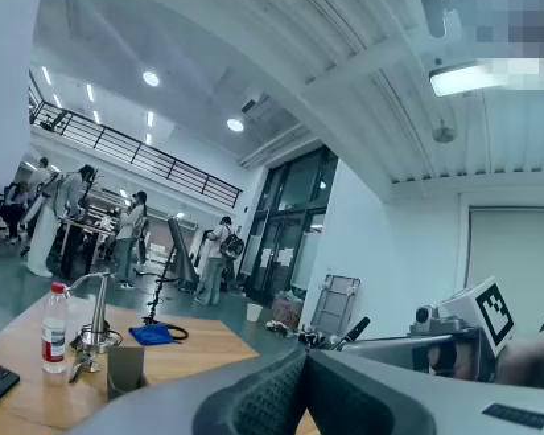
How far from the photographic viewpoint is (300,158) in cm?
560.1

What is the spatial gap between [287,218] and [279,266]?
1.192 metres

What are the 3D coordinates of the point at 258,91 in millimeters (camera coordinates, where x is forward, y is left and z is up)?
(4155, 360, 2731)

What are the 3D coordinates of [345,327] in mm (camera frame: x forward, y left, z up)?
(2396, -1010, -1538)

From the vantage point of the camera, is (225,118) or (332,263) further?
(225,118)

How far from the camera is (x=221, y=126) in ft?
17.771

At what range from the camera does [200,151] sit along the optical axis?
5.904 metres

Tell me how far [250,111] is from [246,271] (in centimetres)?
408.1

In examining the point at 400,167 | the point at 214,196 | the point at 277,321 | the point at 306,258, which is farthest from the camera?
the point at 214,196

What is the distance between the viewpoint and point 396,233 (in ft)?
7.983

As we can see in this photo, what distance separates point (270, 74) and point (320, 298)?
9.679 ft

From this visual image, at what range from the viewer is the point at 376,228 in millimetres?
2710

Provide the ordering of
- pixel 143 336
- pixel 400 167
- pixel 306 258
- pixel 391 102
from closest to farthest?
pixel 143 336, pixel 391 102, pixel 400 167, pixel 306 258

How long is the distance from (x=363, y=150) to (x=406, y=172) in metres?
0.766

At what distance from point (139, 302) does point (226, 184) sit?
439.3 cm

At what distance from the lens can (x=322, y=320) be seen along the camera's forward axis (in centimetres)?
270.2

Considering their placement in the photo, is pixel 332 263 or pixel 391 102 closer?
pixel 391 102

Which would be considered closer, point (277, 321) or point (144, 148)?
point (277, 321)

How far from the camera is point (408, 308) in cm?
188.3

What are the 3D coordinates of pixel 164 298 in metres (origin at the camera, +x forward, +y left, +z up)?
(2.988, 1.814, -1.254)

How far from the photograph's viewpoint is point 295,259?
414.6 centimetres

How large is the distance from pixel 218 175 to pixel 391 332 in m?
5.925

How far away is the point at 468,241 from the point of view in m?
1.673
